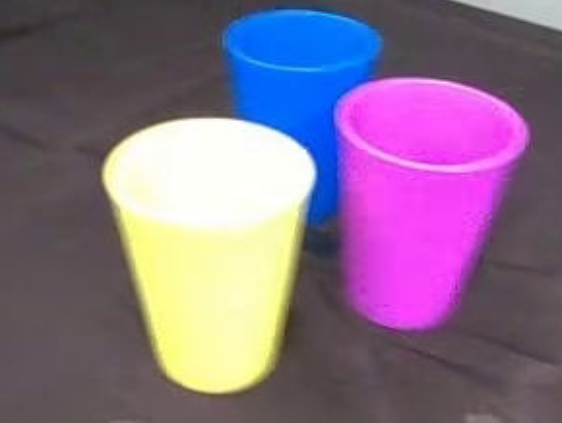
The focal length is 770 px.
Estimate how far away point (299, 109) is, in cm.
31.2
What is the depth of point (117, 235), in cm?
35.2
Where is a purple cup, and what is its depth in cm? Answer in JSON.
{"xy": [431, 148], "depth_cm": 30.4}
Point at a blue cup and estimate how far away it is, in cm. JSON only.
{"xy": [289, 49], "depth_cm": 35.6}
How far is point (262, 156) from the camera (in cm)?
25.8
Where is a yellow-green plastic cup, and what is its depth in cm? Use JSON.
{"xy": [208, 195], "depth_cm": 26.8}
